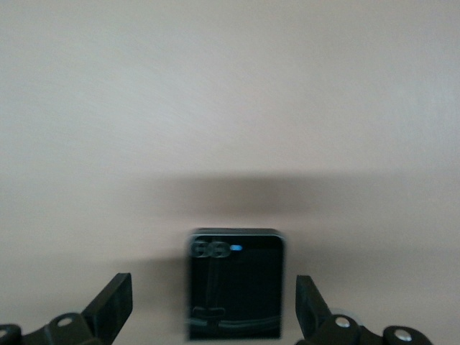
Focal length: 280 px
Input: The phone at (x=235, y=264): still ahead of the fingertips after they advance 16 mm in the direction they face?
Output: yep
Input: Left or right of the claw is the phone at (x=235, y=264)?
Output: Right, judging by the image.
